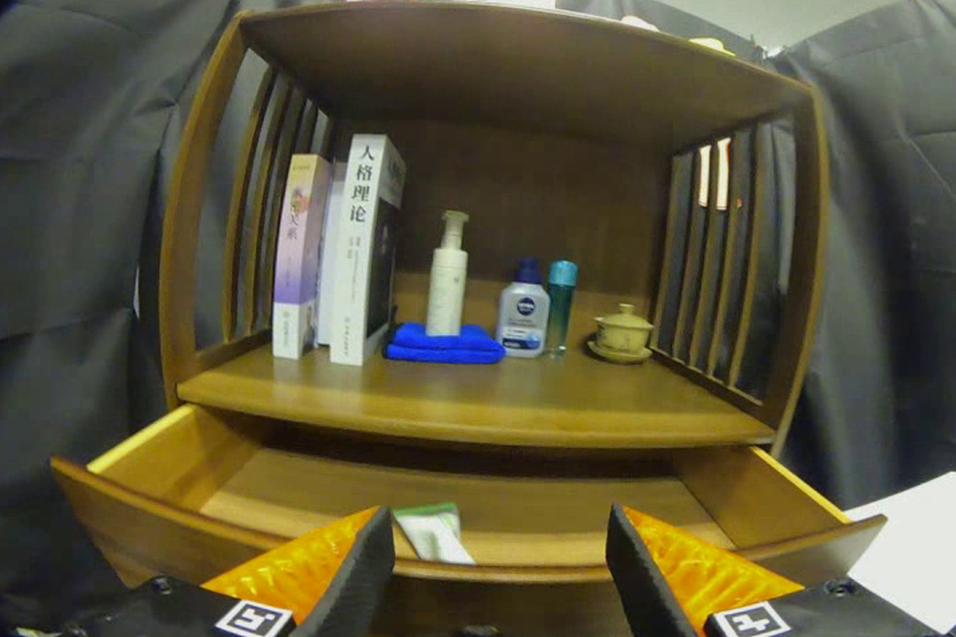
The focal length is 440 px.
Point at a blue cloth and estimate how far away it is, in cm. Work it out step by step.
Location: (468, 348)
Opposite edges: (391, 341), (502, 346)
Size in the image = sqrt((502 - 391)**2 + (346 - 341)**2) = 111 px
True size ~ 12.5 cm
Depth = focal length * true size / size in the image = 440 * 12.5 / 111 = 49.5 cm
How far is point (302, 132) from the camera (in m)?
0.46
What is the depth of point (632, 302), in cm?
65.6
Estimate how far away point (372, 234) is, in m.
0.41
